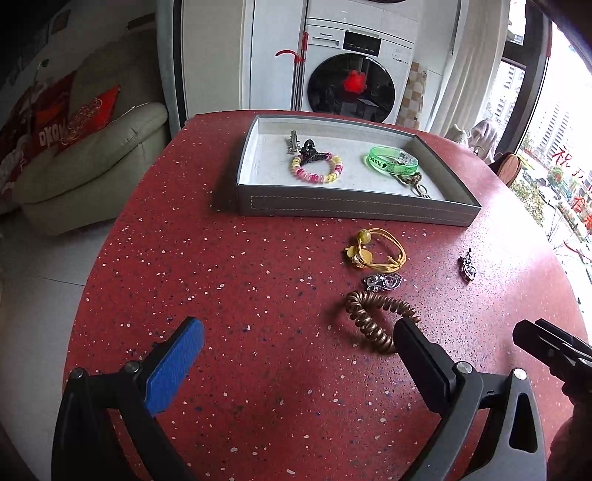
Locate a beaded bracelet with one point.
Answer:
(316,168)

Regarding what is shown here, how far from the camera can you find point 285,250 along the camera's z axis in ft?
0.640

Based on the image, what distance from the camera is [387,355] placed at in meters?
0.143

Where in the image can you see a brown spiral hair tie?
(374, 315)

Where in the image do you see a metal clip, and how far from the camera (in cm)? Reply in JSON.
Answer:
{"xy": [292, 140], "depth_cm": 31.1}

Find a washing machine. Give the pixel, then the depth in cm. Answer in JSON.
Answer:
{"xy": [352, 85], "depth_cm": 97.0}

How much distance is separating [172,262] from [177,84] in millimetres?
998

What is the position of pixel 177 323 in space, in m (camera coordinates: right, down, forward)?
(-0.089, 0.052, 0.146)

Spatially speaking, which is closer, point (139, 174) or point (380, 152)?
point (380, 152)

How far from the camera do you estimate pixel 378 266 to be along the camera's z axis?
6.88 inches

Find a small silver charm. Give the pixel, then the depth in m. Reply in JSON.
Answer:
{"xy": [383, 281], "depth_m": 0.176}

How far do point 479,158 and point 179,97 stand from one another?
1.174 metres

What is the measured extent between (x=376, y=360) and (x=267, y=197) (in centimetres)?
16.0

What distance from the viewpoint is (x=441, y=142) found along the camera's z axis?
18.13 inches

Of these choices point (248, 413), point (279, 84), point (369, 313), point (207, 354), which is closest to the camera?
point (248, 413)

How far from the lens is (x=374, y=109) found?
108.1 cm

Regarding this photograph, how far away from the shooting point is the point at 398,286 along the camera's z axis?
0.174m

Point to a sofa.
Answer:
(93, 159)

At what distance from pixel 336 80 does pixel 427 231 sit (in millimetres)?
1153

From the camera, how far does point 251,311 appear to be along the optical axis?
158mm

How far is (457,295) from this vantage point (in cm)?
17.9

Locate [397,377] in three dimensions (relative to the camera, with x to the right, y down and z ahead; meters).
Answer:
(0.069, 0.087, 0.132)
